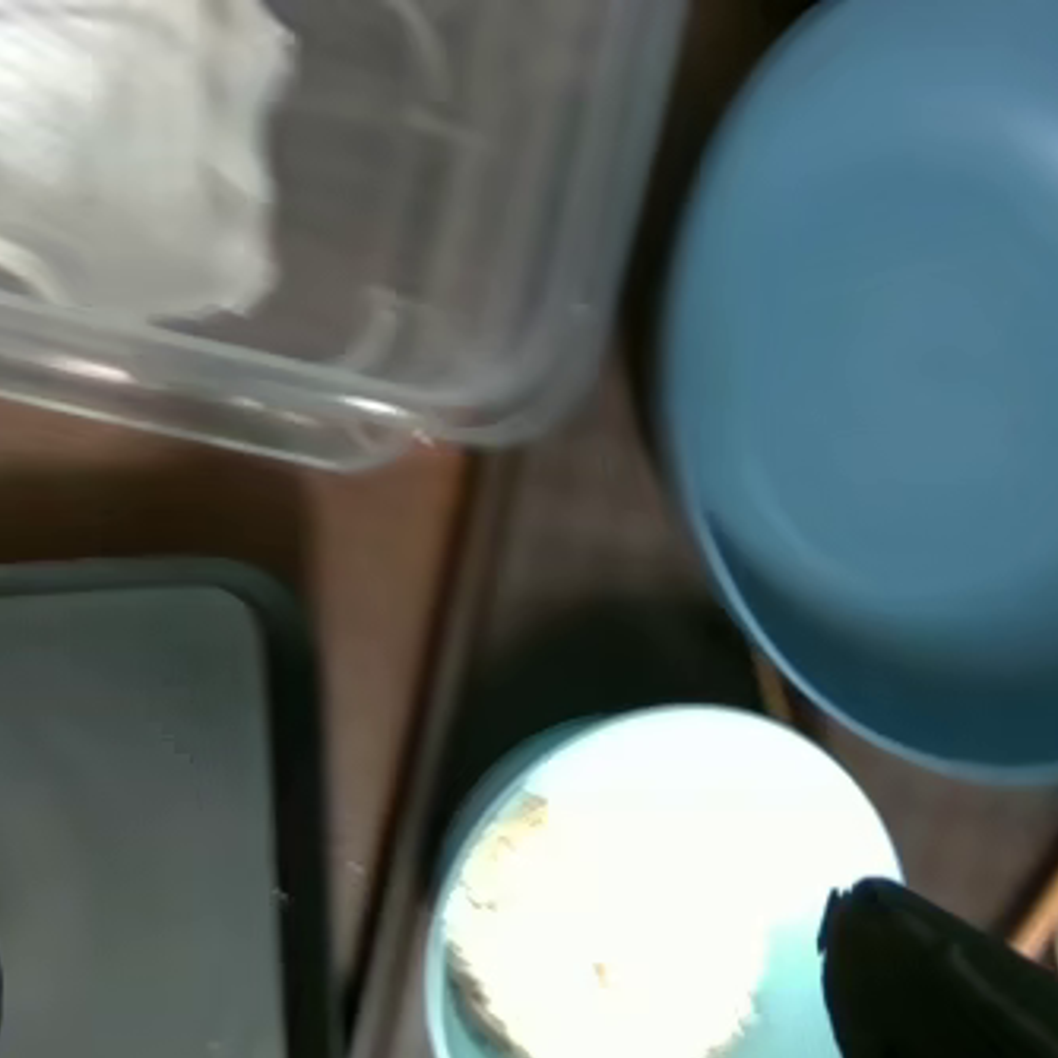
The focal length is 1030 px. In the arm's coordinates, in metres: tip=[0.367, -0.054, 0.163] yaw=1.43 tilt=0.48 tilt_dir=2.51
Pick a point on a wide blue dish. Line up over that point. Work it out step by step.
Wide blue dish: at (1018, 391)
Going straight down, the gripper lands at: (242, 679)
Gap right in the picture ≈ 0.223 m
Gap up in the picture ≈ 0.079 m
Picture right, in the arm's axes = (cos(yaw), sin(yaw)) = (cos(1.43), sin(1.43)) = (0.140, 0.990)
Picture up, in the arm's axes = (-sin(yaw), cos(yaw)) = (-0.990, 0.140)
Move = gap right × picture right + gap up × picture up = 0.223 × (0.140, 0.990) + 0.079 × (-0.990, 0.140) = (-0.047, 0.232) m
New position = tip + move = (0.367, -0.054) + (-0.047, 0.232) = (0.320, 0.178) m
Distance to move = √((-0.047)² + 0.232²) = 0.237 m
Lined up before moving (within 0.02 m)? 0.237 ≥ 0.02, so no
